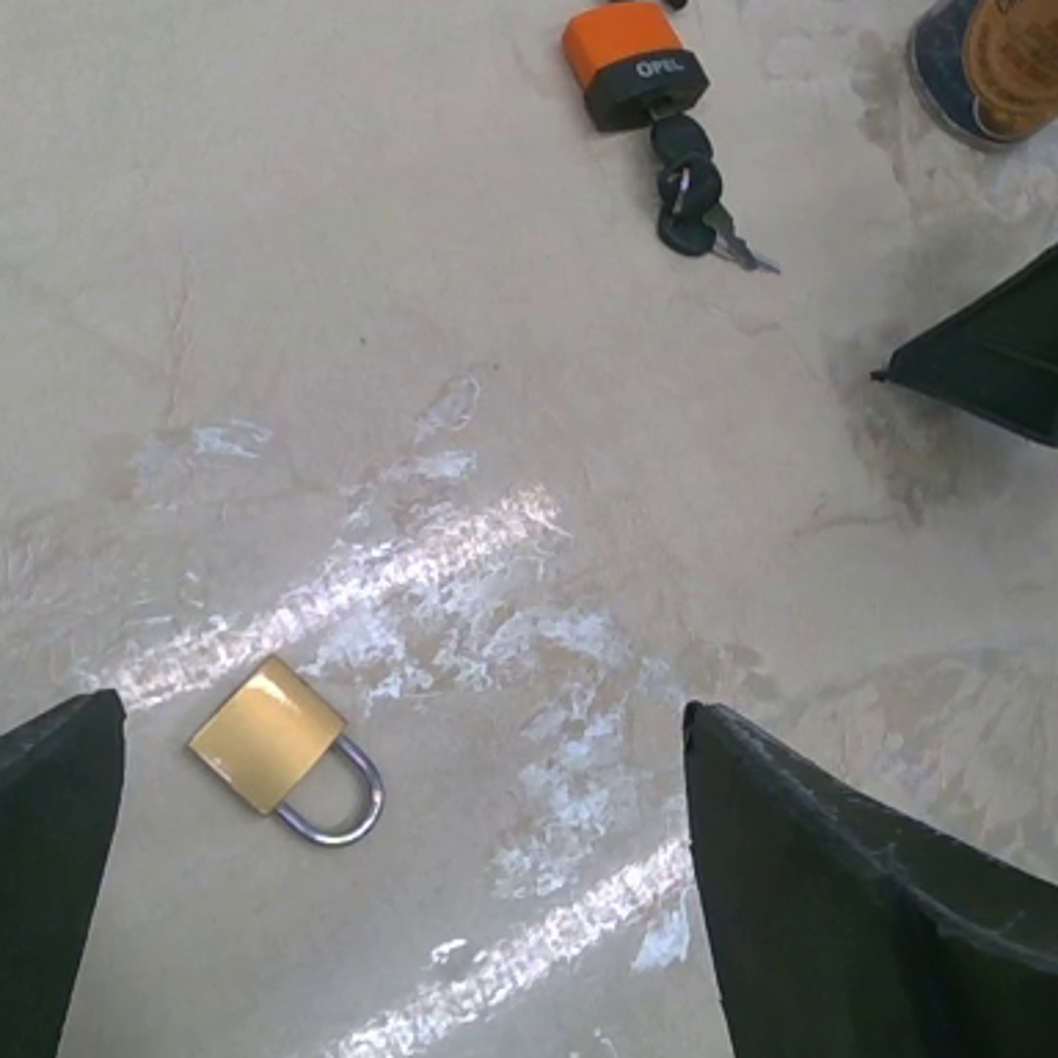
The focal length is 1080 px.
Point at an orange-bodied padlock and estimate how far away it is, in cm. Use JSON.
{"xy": [635, 67], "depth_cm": 39.3}
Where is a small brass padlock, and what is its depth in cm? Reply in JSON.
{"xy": [271, 731], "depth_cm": 30.9}
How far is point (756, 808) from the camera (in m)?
0.11
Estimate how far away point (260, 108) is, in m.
0.37
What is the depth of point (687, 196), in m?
0.40
